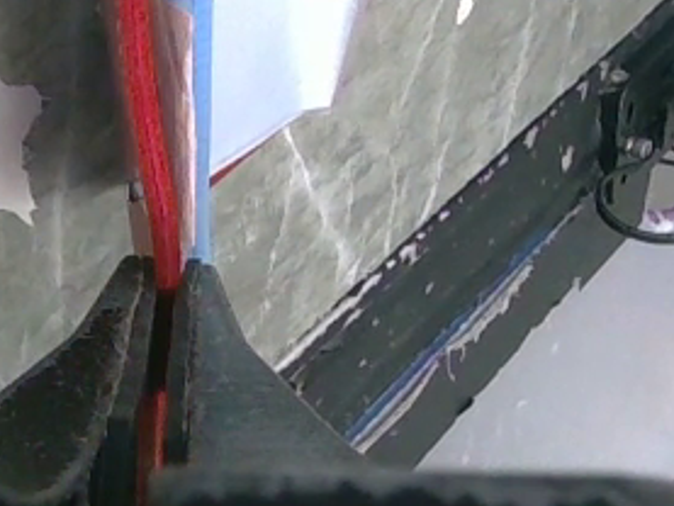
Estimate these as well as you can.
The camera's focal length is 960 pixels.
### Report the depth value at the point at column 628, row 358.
24.2 inches

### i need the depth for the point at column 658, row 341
25.8 inches

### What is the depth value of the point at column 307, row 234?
11.8 inches

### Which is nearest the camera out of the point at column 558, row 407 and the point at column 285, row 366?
the point at column 285, row 366

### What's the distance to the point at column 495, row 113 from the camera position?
14.4 inches

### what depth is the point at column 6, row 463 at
2.8 inches

